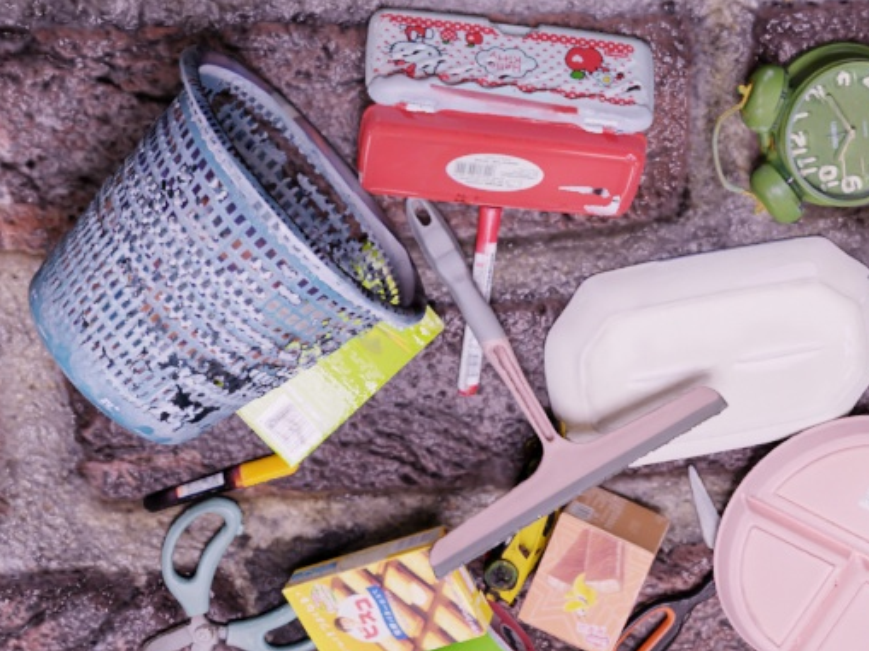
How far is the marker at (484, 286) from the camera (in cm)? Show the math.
Edge pixels: (491, 206), (466, 395)
Actual span parallel to the image plane ≈ 14.2 cm
Span in the image = sqrt((491 - 466)^2 + (395 - 206)^2) = 191 px
Focal length ≈ 1570 px
Distance = focal length * actual span / span in the image = 1570 * 14.2 / 191 = 116.7 cm
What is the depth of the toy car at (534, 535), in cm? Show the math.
Edge pixels: (535, 445), (484, 589)
Actual span parallel to the image plane ≈ 11.7 cm
Span in the image = sqrt((535 - 484)^2 + (589 - 445)^2) = 153 px
Distance = focal length * actual span / span in the image = 1570 * 11.7 / 153 = 120.1 cm
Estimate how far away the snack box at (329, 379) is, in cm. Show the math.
Edge pixels: (271, 449), (430, 307)
Actual span parallel to the image plane ≈ 15.6 cm
Span in the image = sqrt((430 - 271)^2 + (449 - 307)^2) = 213 px
Distance = focal length * actual span / span in the image = 1570 * 15.6 / 213 = 115.0 cm
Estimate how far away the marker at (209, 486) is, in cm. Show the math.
Edge pixels: (143, 504), (287, 462)
Actual span parallel to the image plane ≈ 11.5 cm
Span in the image = sqrt((287 - 143)^2 + (504 - 462)^2) = 150 px
Distance = focal length * actual span / span in the image = 1570 * 11.5 / 150 = 120.4 cm
